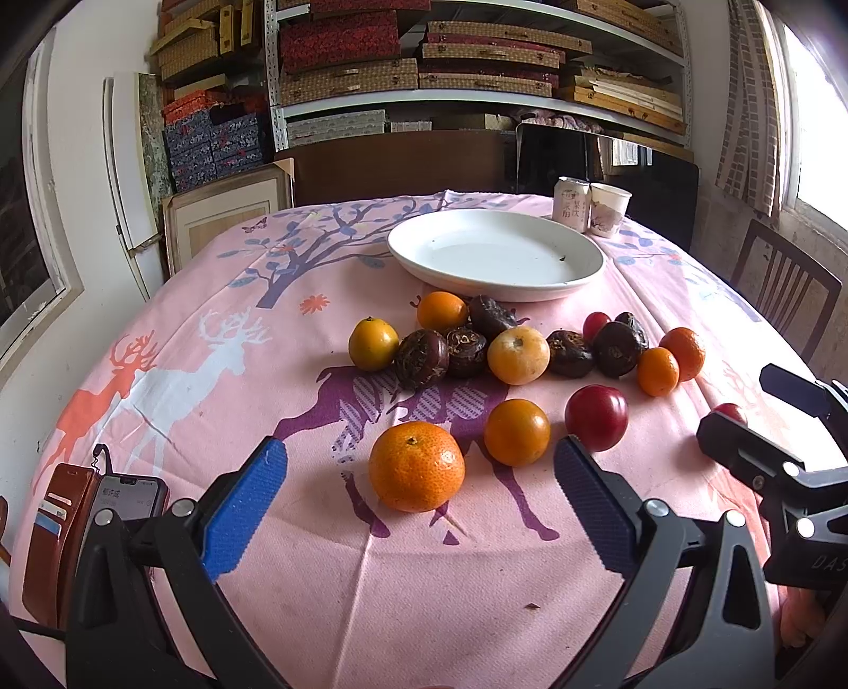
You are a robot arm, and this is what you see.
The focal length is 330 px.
For someone standing across from the camera and looking straight back at it, is the large orange at pixel x=416, y=467 to the right or left of the red plum at pixel x=596, y=419? right
If this photo were mirrored by mistake, on which side of the large orange at pixel x=416, y=467 would the red plum at pixel x=596, y=419 appear, left or right? left
